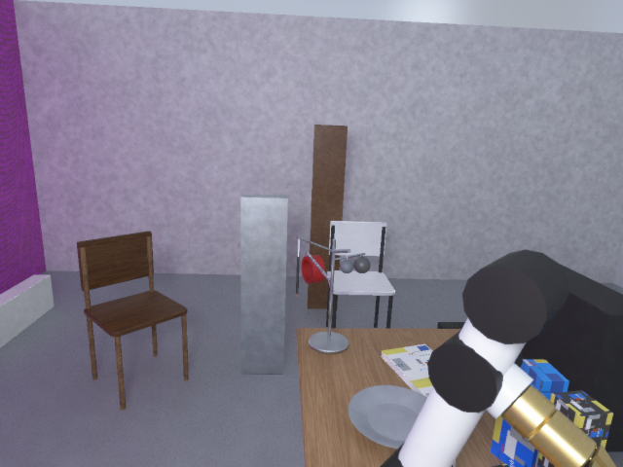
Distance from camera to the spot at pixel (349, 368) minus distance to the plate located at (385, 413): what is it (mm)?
202

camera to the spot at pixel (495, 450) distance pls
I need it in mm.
935

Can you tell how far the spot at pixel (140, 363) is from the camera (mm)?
2652

